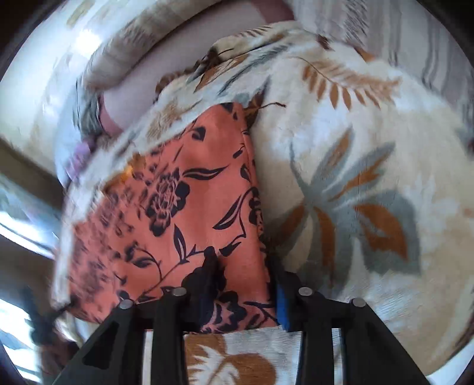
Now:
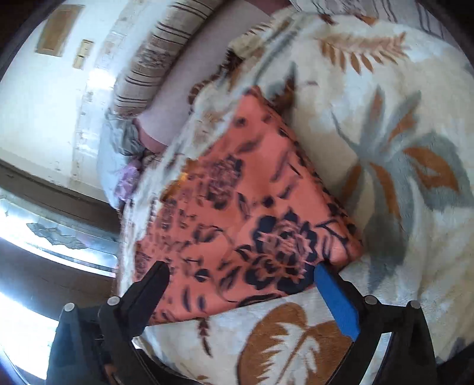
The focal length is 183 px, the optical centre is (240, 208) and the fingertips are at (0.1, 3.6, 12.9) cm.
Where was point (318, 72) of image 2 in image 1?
[291, 95]
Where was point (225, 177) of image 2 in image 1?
[168, 197]
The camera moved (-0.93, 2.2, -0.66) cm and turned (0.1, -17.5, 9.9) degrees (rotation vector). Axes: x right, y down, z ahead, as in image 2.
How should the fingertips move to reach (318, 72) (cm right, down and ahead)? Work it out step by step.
Match in image 1: (291, 95)
Lens distortion: too large to triangulate
Depth ≈ 16.9 cm
Right of the camera ≈ 10.1 cm
Down from the camera ≈ -17.5 cm
From the fingertips = (right, down, depth) - fingertips = (10.1, -17.5, 16.9) - (0.1, 3.6, 12.9) = (10.0, -21.1, 4.0) cm
Between the fingers? no
